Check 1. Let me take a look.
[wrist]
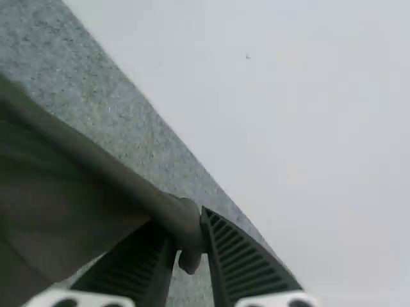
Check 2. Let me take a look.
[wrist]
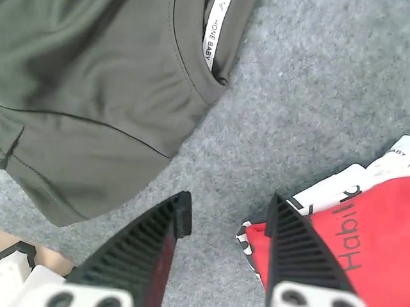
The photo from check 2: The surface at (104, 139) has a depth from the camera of 225 millimeters.
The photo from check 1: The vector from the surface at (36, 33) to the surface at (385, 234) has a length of 408 millimeters.
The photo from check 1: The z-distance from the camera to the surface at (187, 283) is 316 millimeters.
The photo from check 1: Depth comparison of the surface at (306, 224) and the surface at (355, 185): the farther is the surface at (306, 224).
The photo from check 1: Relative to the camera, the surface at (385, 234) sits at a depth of 328 millimeters.
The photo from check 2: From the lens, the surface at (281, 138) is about 237 millimeters away.
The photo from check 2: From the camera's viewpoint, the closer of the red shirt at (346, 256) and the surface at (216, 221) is the red shirt at (346, 256).
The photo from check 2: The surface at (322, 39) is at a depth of 215 millimeters.
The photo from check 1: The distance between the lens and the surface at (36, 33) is 251 millimeters.
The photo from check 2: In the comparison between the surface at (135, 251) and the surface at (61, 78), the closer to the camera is the surface at (135, 251).
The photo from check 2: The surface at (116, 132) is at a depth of 224 millimeters.
